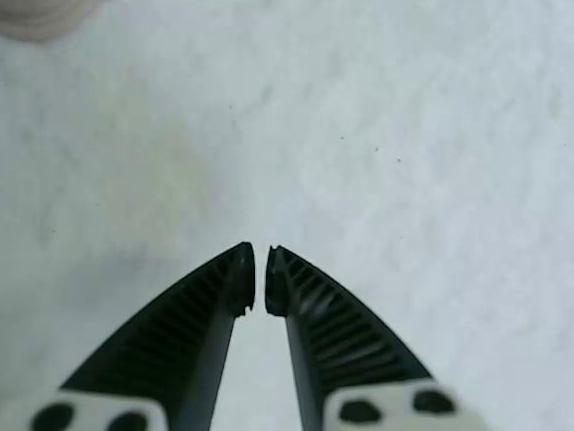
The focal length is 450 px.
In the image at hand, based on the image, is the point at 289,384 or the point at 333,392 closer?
the point at 333,392

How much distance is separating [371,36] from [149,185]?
10.4 centimetres

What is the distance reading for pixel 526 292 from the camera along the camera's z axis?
0.639 feet

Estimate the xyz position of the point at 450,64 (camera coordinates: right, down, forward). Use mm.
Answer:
(67, -62, 189)

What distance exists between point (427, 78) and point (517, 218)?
0.070 m

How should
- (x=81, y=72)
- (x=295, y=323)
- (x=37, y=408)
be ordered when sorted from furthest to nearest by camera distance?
1. (x=81, y=72)
2. (x=295, y=323)
3. (x=37, y=408)

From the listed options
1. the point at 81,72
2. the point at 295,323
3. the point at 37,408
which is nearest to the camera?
the point at 37,408

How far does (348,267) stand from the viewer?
172 millimetres

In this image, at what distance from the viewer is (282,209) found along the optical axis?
16.5cm

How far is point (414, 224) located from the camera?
0.181m

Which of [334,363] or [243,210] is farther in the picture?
[243,210]

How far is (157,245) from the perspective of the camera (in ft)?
0.496

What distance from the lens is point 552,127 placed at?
20.3 cm

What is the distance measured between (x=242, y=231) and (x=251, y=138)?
3.4 cm

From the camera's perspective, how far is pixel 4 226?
137mm

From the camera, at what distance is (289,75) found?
168 millimetres

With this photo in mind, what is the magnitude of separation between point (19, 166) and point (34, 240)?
24 millimetres

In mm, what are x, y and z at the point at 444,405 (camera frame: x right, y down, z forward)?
(26, 32, 78)

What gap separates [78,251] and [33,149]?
0.035 meters

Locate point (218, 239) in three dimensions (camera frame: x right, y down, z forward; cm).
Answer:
(-2.4, 0.8, 15.8)

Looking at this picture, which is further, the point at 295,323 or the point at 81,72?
the point at 81,72

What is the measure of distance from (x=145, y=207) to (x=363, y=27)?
0.108m

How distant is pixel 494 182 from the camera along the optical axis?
0.631ft
